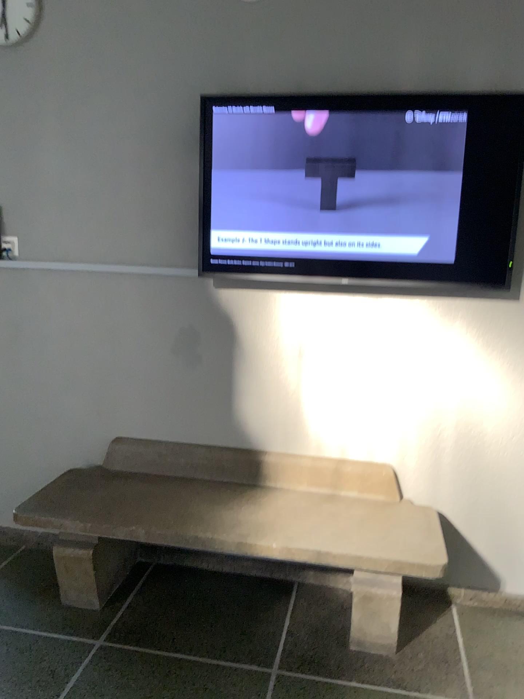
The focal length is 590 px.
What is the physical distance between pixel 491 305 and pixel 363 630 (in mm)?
1372

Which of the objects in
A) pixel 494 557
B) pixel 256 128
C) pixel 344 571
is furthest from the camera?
pixel 494 557

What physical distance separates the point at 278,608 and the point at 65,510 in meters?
0.98

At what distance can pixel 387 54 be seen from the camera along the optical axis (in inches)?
90.4

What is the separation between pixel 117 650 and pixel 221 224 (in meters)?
1.72

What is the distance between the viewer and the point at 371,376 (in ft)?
8.30

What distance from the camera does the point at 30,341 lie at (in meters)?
2.81

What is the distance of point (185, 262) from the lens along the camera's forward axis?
2588 millimetres

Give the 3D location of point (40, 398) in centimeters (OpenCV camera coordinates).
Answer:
(-108, 25, 285)

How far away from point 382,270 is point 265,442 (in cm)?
94

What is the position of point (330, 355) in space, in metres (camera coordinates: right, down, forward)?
(0.29, 0.03, 2.55)

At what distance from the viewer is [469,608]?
99.3 inches

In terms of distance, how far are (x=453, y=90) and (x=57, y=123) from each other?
5.52 feet

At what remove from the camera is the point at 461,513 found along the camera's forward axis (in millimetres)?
2559

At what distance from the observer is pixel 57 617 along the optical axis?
2406mm

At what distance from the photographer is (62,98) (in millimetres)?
2574

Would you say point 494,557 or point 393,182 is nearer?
point 393,182

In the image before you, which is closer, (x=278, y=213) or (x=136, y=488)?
(x=278, y=213)

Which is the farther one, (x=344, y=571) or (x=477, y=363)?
(x=477, y=363)

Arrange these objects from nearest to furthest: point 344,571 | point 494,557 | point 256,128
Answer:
point 344,571
point 256,128
point 494,557

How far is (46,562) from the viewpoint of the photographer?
2.77 meters

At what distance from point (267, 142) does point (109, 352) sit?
1.19 meters

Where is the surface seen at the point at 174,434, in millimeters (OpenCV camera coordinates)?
(-416, 408, 2756)
